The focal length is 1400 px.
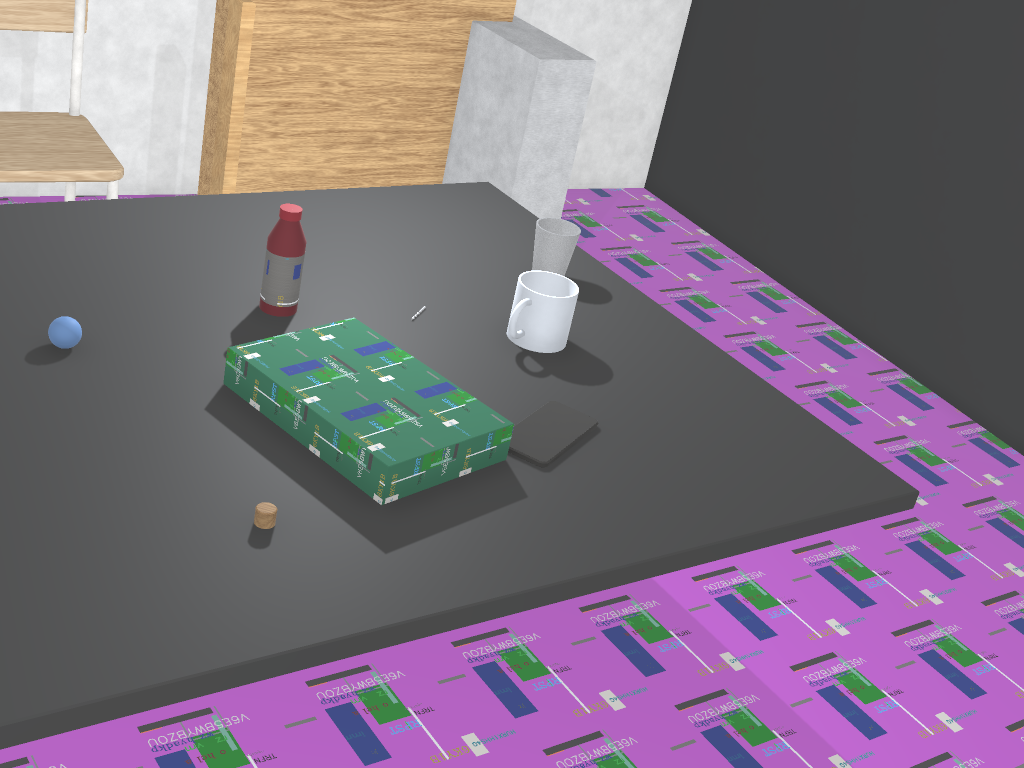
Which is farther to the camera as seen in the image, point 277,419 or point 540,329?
point 540,329

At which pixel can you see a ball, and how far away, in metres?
(65, 332), 1.710 metres

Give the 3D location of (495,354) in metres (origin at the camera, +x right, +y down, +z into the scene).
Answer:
(-0.023, -0.041, 1.953)

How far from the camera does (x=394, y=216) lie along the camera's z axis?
7.634ft

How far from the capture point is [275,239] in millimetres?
1878

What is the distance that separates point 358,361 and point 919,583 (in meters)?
2.097

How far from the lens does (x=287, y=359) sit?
171.2cm

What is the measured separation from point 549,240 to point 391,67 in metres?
2.115

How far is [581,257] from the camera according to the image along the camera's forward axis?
7.647 feet

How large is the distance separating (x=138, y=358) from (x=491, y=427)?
458 millimetres

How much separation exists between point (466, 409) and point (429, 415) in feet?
0.174

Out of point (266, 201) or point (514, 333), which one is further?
point (266, 201)

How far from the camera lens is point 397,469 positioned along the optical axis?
155.7 cm

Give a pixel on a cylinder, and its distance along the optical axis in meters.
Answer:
(265, 515), 1.475 meters

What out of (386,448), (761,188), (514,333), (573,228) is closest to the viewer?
(386,448)

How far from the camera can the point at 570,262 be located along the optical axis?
2302 millimetres

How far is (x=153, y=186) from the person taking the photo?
4.546 metres

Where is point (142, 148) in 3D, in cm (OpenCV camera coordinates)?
(-117.7, -75.0, 446.2)

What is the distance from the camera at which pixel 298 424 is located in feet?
5.389
